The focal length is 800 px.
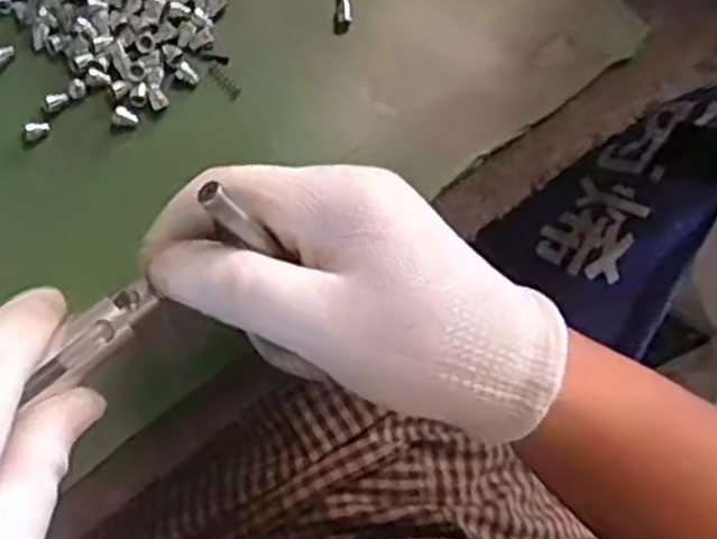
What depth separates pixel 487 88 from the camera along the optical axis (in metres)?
0.344

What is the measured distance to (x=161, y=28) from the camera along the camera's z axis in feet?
1.022

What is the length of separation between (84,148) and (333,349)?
0.141m

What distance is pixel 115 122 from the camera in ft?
0.997

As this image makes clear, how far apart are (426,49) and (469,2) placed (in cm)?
2.7

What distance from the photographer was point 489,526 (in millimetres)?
433

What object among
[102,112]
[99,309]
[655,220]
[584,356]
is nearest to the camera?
[99,309]

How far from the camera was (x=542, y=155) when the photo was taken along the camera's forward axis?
34.8 cm

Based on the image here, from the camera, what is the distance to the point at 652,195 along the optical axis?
572 millimetres

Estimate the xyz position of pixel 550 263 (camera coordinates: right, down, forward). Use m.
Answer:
(0.131, -0.006, 0.608)

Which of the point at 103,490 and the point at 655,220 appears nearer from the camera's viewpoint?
the point at 103,490

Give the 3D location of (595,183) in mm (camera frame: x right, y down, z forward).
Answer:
(164, -63, 614)

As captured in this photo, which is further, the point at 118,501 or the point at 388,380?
the point at 118,501

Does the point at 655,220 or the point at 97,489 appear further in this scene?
the point at 655,220

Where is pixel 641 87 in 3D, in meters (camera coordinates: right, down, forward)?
(0.115, -0.077, 0.360)

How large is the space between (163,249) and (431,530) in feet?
0.788

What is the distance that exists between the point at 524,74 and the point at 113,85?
0.558 ft

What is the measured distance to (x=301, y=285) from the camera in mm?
232

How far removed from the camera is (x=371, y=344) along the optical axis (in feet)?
0.769

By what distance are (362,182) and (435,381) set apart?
0.202 feet

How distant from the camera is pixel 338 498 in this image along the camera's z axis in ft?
1.390

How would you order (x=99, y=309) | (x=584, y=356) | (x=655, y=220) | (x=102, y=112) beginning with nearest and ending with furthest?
(x=99, y=309), (x=584, y=356), (x=102, y=112), (x=655, y=220)
